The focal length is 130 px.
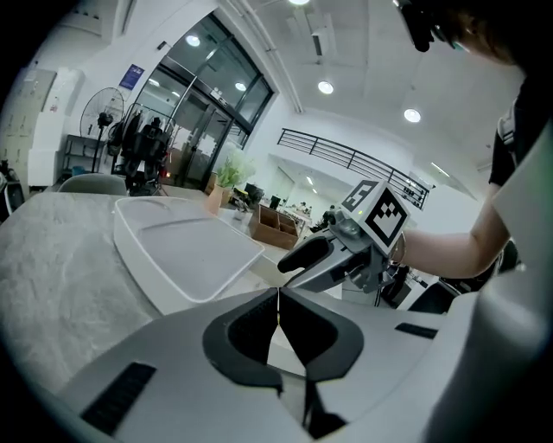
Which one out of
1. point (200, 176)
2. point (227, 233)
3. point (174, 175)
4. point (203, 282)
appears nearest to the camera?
point (203, 282)

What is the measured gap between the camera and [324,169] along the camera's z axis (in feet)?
14.286

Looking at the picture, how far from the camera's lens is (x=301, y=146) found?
4.707m

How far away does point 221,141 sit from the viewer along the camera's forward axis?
347.6 centimetres

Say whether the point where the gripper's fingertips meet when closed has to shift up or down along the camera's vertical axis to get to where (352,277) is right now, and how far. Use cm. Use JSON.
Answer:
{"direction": "down", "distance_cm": 2.9}

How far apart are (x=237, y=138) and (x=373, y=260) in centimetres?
510.4

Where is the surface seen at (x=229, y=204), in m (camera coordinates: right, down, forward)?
(-1.521, -0.596, 4.065)

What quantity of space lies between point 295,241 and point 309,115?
6281 millimetres

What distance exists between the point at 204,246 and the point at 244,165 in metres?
0.307

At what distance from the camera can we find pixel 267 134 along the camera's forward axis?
14.618 ft

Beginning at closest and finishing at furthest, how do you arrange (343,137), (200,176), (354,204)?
(354,204) → (200,176) → (343,137)

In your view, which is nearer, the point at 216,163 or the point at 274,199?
the point at 216,163

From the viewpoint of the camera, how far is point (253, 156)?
4.512 metres

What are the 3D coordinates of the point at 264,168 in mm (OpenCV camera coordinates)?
(-504, -2383, 5416)

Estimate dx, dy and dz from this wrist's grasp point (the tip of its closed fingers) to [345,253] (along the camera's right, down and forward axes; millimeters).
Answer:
(78, -16, 40)

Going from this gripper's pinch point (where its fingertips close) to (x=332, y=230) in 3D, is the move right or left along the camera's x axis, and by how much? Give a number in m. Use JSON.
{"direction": "right", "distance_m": 0.082}

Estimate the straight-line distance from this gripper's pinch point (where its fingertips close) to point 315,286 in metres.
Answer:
0.068

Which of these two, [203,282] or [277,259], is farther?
[277,259]

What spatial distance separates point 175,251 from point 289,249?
0.467 metres

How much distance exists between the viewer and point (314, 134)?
4.519 metres

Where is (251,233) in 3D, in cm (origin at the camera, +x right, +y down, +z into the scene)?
(-10.0, 4.2, 52.5)

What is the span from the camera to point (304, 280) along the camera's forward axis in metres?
0.154

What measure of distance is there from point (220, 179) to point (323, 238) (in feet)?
1.333

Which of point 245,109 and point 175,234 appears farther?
point 245,109

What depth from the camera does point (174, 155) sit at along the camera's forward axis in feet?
8.452

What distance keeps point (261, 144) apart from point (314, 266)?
534.9cm

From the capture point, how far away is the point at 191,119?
2398mm
